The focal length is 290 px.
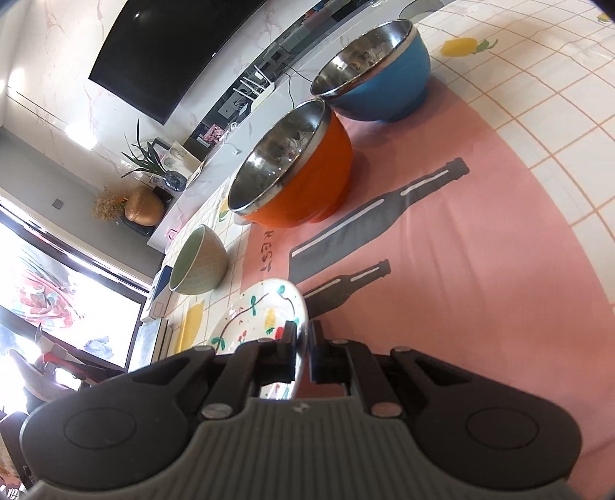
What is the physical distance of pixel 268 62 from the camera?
52.69 inches

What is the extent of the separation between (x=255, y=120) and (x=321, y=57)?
0.499m

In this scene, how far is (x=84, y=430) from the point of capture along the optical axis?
3.8 cm

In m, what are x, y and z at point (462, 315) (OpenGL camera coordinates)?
(0.081, -0.029, -0.128)

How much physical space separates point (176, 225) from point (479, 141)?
219.6 cm

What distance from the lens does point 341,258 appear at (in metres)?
0.216

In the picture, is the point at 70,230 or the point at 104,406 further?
the point at 70,230

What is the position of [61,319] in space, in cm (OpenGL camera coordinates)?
(-229.7, -57.6, -197.3)

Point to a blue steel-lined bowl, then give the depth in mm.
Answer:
(376, 69), 180 mm

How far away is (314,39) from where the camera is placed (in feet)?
4.078

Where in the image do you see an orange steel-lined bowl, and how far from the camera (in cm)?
(296, 169), 19.2 cm

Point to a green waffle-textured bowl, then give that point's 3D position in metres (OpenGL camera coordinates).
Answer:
[200,261], at (-0.120, -0.003, -0.321)

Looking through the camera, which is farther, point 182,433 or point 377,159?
point 377,159

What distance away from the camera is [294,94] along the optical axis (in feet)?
4.247

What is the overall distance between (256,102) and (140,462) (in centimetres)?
167.1

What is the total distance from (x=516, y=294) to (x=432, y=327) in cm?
4.8

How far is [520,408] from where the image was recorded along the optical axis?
0.046m

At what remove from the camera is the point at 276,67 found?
1.355 m

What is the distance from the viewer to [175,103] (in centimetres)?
144.1

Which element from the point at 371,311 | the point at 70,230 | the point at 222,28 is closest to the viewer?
the point at 371,311
